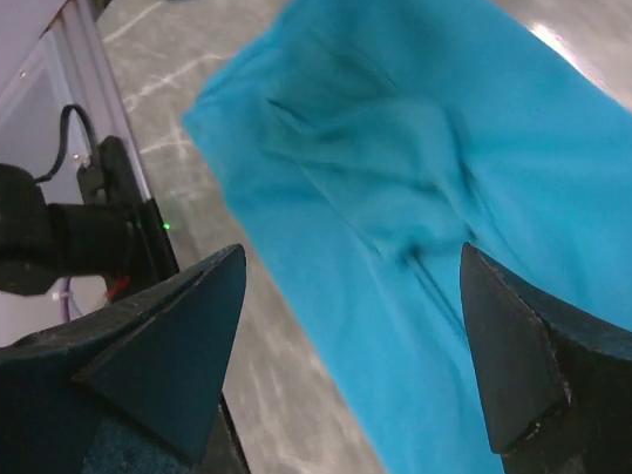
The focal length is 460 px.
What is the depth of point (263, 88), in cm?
34.6
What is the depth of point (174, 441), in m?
0.094
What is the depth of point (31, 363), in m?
0.055
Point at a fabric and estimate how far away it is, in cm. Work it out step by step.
Position in the image: (398, 124)
Edge pixels: (282, 288), (604, 95)
Size in pixels = √((604 - 282)² + (288 - 95)²) = 375 px
True size ≈ 23.4 cm
Distance = focal length · true size / size in pixels = 460 · 23.4 / 375 = 28.7 cm
